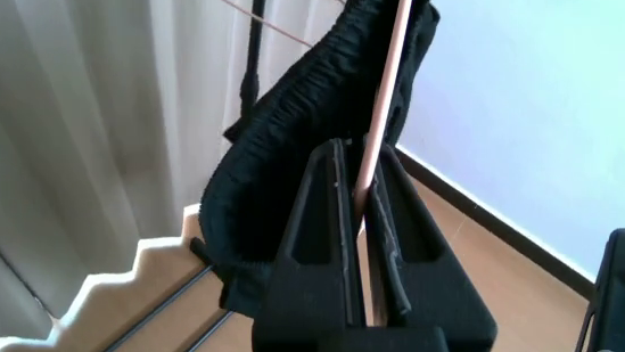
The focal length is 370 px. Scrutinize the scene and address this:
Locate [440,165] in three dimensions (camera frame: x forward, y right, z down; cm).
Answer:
(161.4, 56.9, -4.6)

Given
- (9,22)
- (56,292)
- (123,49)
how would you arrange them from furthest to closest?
(56,292) > (123,49) > (9,22)

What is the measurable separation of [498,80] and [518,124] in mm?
180

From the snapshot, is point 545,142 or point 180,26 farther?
point 545,142

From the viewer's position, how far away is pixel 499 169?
56.44 inches

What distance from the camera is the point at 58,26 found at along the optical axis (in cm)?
59.9

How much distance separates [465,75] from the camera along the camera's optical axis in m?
1.332

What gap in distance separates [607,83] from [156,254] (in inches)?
60.45

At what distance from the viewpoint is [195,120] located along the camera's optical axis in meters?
0.999

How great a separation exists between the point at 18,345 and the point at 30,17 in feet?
2.981

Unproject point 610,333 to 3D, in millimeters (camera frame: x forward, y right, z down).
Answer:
(378, 317, 167)

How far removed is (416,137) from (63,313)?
4.646 ft

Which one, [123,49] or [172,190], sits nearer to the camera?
[123,49]

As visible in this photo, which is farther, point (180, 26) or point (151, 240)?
point (151, 240)

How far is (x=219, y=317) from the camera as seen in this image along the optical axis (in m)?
1.173

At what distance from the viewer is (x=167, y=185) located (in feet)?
3.568

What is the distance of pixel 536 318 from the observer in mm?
1392

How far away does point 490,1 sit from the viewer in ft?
3.775

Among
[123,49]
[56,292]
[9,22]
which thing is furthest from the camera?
[56,292]

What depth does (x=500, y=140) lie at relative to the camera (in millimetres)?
1369

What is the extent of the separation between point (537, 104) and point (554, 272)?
749 mm

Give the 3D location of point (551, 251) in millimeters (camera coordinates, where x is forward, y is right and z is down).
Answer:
(1466, 981, 308)

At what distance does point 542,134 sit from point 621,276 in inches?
38.67
